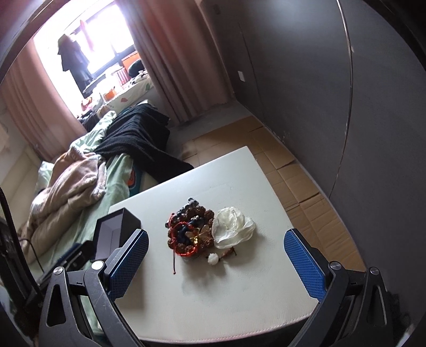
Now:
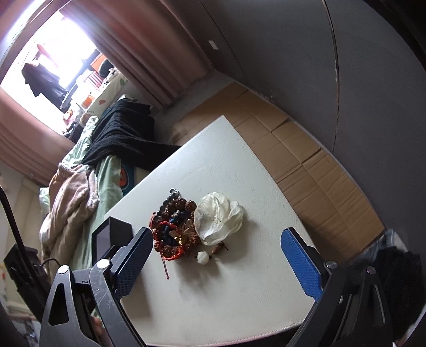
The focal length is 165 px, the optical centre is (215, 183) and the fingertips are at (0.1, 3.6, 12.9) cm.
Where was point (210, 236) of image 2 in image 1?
[223, 241]
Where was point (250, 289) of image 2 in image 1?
[253, 290]
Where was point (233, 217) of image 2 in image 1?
[246, 229]
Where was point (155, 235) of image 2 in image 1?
[172, 233]
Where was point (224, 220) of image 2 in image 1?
[238, 229]
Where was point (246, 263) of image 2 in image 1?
[251, 267]
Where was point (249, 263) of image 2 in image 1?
[254, 268]
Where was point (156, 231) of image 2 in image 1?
[173, 230]
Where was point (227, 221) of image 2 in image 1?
[240, 231]
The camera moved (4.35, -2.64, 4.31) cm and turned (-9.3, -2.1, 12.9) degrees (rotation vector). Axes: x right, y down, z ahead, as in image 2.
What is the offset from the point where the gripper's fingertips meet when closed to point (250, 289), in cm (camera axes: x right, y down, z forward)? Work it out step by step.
Match in image 1: (253, 290)
Lens distortion: large, but it has little effect on this depth
Corrected for the turn = (253, 290) rotated by (9.3, 2.1, -12.9) degrees = (275, 246)
Shift in y = 246 - 289 = -43 px
Pixels from centre = 246 - 183 = 63 px
Depth = (focal length * move down - pixels from centre * move ahead) / shift = (165 * (-2.64) - 63 * 4.31) / (-43) = (-435.6 - 271.53) / (-43) = -707.13 / (-43) = 16.4 cm
Right of the camera ~ 4.2 cm
Down from the camera ~ 12.6 cm
From the fingertips = (right, down, depth) - fingertips = (4.2, 12.6, 16.4) - (0.1, 3.6, 12.9) = (4.1, 9.0, 3.5) cm
Between the fingers? no
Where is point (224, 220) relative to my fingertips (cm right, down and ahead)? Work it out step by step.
Match in image 1: (238, 229)
Lens distortion: too large to triangulate
Depth by eye ~ 20.1 cm
Right of the camera = (x - centre x) * depth / focal length = (224 - 215) * 20.1 / 165 = 1.1 cm
Down from the camera = (y - centre y) * depth / focal length = (220 - 183) * 20.1 / 165 = 4.5 cm
From the fingertips = (right, down, depth) - fingertips = (1.1, 4.5, 20.1) - (0.1, 3.6, 12.9) = (1.0, 0.9, 7.2) cm
Between the fingers? no
